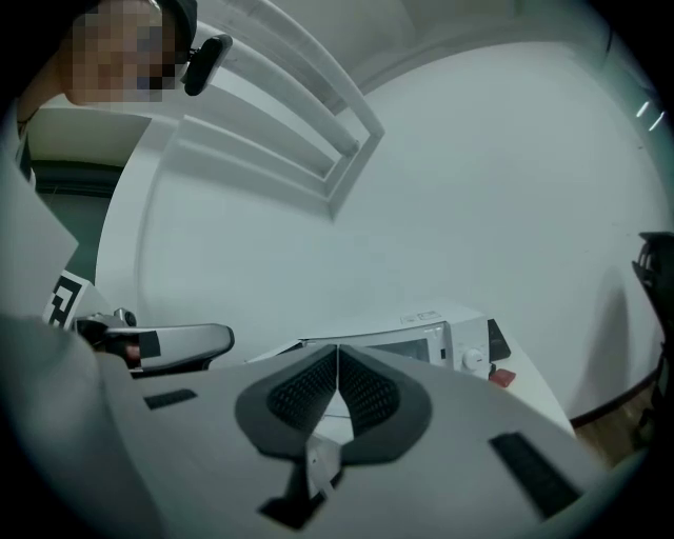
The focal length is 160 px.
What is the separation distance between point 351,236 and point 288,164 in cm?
61.7

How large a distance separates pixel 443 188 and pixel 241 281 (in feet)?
3.269

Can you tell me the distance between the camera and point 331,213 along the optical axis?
110.7 cm

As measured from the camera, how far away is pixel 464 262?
0.602 metres

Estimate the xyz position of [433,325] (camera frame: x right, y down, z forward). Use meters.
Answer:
(0.204, 0.126, 0.293)

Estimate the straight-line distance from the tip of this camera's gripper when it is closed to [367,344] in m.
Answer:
0.271

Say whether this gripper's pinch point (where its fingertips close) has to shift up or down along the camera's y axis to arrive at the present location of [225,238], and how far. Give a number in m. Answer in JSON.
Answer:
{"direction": "up", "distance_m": 0.153}

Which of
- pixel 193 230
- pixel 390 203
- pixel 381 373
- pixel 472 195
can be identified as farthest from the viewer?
pixel 390 203

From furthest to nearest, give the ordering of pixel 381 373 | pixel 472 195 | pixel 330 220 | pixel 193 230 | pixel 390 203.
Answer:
pixel 330 220 → pixel 390 203 → pixel 472 195 → pixel 193 230 → pixel 381 373

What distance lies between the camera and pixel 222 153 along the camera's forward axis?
53.7cm

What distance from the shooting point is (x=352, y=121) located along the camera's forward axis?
3.482 ft

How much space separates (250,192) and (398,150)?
35.00 inches

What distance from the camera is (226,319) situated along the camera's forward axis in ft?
1.450

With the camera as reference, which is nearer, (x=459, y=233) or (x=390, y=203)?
(x=459, y=233)

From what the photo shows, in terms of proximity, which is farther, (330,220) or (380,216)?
(330,220)

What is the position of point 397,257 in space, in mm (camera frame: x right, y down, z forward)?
(319, -45, 798)

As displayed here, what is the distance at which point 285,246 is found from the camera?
72.6 cm

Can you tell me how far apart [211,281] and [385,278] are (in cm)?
77.5

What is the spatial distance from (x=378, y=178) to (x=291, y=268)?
75.5 cm

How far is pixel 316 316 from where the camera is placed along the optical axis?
762 millimetres

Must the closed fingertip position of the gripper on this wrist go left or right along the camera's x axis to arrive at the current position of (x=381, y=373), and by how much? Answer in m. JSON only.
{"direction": "right", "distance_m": 0.029}

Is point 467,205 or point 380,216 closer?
point 467,205

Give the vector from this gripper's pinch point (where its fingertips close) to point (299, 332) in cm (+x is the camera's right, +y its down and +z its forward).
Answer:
(-15.4, 23.7, 55.0)

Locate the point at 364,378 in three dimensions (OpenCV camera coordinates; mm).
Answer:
(15, 61, 75)

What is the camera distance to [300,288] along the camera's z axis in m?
0.732

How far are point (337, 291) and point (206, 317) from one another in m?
0.679

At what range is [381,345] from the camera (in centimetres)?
32.4
